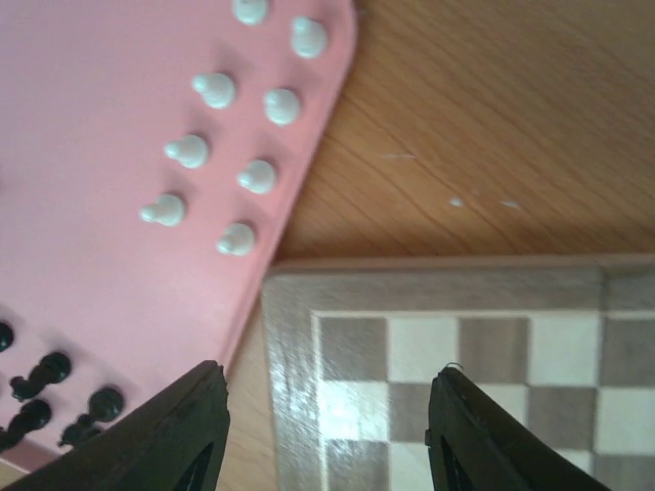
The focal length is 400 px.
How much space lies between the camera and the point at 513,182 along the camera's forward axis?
182 millimetres

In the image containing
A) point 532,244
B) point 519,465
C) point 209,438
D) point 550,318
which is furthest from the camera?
point 532,244

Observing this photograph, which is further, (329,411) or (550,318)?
(329,411)

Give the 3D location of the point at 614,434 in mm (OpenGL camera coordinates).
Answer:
(123, -81, -170)

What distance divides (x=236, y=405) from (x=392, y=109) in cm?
17.5

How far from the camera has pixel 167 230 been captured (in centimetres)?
20.6

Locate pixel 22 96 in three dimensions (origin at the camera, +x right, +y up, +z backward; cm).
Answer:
(-15.7, 7.6, -20.3)

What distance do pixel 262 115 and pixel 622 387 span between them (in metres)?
0.197

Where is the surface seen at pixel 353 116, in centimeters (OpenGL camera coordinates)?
(1.2, 6.0, -18.6)

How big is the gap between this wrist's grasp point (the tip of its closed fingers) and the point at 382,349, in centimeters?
8.7

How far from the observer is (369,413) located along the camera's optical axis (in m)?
0.185

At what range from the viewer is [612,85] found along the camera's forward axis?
0.170 meters

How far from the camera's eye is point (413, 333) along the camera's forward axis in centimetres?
17.5

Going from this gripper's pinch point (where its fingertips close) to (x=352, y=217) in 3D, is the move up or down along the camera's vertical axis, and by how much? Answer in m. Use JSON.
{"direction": "up", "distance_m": 0.047}

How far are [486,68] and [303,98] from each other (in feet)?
0.270

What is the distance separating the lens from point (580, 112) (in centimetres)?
17.3

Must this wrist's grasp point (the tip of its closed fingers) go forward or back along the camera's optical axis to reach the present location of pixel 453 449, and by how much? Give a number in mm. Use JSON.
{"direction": "back", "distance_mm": 17}

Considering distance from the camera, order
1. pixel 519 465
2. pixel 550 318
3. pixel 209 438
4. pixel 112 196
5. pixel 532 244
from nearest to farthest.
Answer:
pixel 519 465 → pixel 209 438 → pixel 550 318 → pixel 532 244 → pixel 112 196

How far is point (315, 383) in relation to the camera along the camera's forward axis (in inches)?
7.31

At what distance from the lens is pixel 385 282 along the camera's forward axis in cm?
17.3

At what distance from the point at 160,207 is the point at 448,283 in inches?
5.34

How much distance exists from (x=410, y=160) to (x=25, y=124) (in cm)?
19.8

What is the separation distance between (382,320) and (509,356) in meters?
0.056

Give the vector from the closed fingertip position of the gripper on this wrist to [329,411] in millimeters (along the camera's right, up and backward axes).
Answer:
(-1, -45, -92)

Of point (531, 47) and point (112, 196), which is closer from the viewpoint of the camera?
point (531, 47)

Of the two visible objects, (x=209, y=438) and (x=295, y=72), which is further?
(x=295, y=72)

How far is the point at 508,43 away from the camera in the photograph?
0.565 ft
